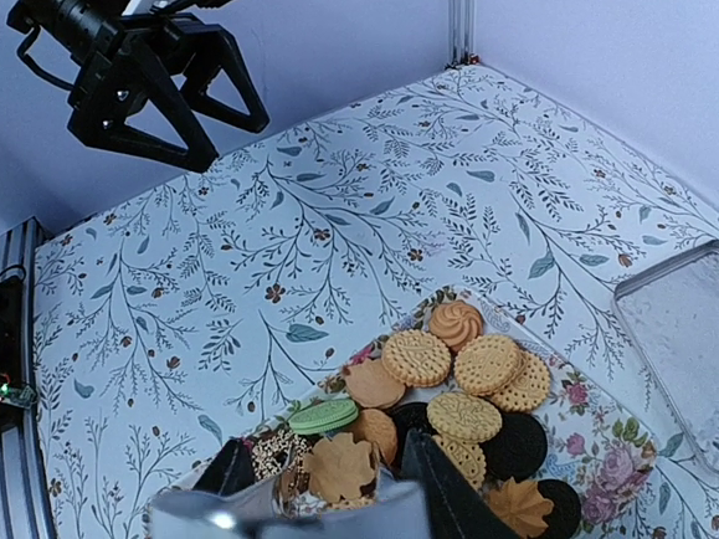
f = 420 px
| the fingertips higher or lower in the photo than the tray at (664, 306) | lower |
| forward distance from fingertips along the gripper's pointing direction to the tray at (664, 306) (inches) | 6.4 |
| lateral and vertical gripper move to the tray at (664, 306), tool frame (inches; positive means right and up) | [11.5, -3.3] |
